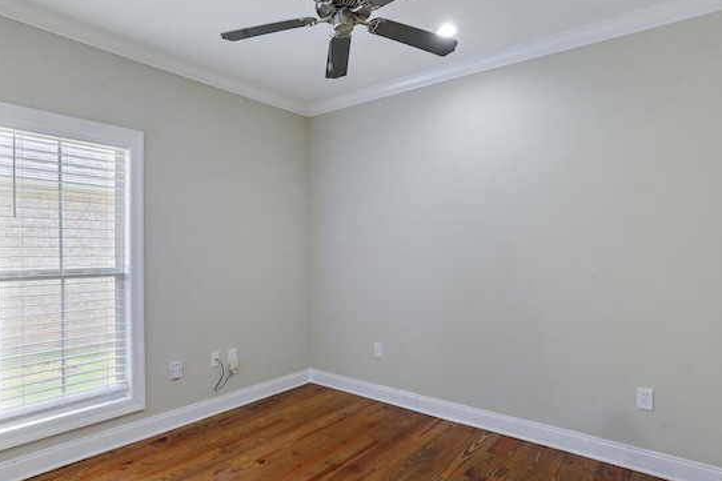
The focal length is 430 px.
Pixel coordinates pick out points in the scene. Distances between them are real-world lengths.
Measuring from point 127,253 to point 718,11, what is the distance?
12.1 feet

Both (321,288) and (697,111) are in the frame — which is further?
(321,288)

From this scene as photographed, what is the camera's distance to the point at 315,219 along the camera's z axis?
414cm

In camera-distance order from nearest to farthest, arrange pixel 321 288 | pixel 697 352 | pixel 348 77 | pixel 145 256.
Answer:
pixel 697 352
pixel 145 256
pixel 348 77
pixel 321 288

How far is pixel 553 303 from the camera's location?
2803 mm

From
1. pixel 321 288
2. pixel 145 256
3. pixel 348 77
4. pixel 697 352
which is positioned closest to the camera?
pixel 697 352

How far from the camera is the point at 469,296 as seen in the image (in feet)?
10.3

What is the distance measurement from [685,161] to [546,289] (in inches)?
40.6

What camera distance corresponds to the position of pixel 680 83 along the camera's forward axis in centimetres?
243

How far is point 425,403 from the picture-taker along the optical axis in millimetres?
3361

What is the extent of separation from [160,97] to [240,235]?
1.16 meters

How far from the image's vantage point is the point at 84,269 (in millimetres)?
2653

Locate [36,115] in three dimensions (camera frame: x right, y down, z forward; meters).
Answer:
(-1.83, -0.70, 2.44)

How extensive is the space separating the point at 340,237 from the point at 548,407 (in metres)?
2.12

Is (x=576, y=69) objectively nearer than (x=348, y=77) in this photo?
Yes

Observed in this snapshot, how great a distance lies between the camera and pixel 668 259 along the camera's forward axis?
2434mm

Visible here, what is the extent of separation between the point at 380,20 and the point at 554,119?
58.8 inches

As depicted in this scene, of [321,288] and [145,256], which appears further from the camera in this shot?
[321,288]

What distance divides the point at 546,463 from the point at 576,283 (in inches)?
43.5

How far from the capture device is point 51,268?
8.22 feet

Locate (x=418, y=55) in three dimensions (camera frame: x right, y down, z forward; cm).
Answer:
(40, -127, 302)

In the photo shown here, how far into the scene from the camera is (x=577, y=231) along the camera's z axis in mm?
2727

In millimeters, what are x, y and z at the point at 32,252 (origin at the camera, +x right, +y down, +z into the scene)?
(-1856, 70, 2429)
